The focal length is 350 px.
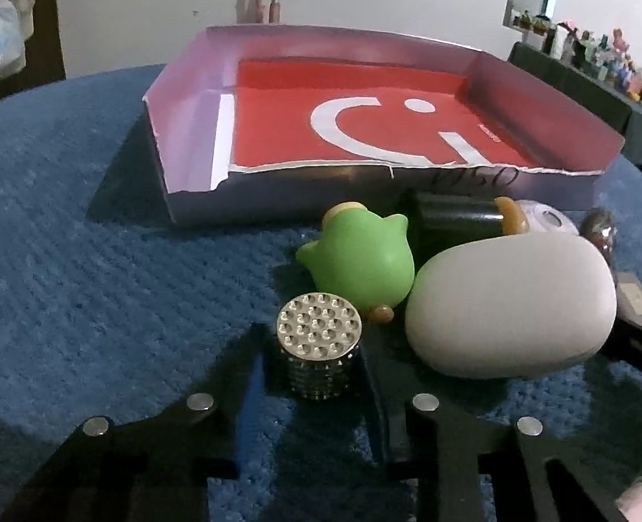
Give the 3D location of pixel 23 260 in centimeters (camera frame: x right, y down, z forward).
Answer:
(-15.9, 0.2, 13.7)

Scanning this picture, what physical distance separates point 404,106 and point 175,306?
0.958 ft

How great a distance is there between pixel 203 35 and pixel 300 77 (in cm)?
10.8

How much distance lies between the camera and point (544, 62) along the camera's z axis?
103.0cm

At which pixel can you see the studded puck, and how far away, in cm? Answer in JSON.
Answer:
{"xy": [319, 345], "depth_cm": 10.1}

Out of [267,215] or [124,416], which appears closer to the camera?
[124,416]

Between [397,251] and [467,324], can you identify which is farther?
[397,251]

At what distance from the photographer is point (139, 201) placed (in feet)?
0.58

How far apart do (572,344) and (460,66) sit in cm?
36.0

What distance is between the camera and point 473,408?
115mm

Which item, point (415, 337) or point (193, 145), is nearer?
point (415, 337)

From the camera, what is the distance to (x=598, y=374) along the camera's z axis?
0.12 metres

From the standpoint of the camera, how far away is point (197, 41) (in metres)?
0.22

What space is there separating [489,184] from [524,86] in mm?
207

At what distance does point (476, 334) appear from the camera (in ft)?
0.34

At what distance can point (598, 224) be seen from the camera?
0.18m

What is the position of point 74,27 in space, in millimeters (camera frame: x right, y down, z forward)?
(-875, -824, 800)

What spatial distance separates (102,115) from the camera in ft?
0.86
